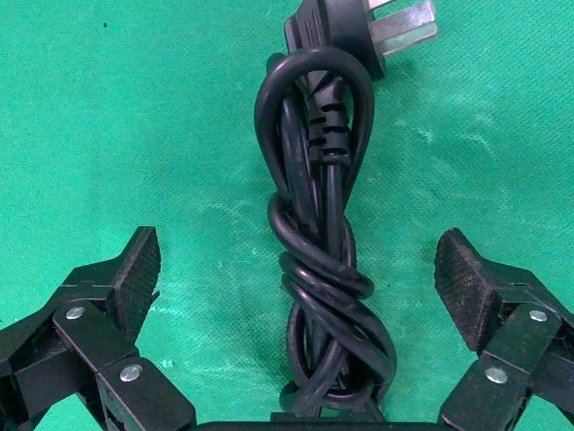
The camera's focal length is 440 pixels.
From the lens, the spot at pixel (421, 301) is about 0.165m away.
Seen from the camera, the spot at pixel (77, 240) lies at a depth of 0.171m.
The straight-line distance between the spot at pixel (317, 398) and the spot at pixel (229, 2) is 0.140m.
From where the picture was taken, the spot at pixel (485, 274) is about 0.128m away.
